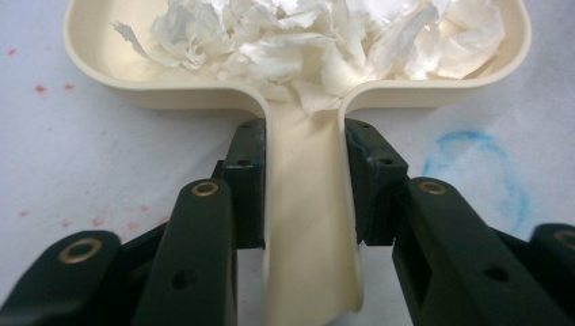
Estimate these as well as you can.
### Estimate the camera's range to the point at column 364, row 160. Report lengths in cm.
Roughly 7.8 centimeters.

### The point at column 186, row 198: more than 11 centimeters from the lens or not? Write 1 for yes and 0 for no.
0

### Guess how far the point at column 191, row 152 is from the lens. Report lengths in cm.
Close to 12.5 centimeters.

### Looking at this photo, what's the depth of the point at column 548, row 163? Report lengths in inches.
Approximately 5.1 inches.

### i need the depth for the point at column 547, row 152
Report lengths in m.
The camera is 0.129 meters from the point at column 547, row 152.

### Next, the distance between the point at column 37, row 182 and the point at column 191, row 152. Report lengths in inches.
2.5 inches

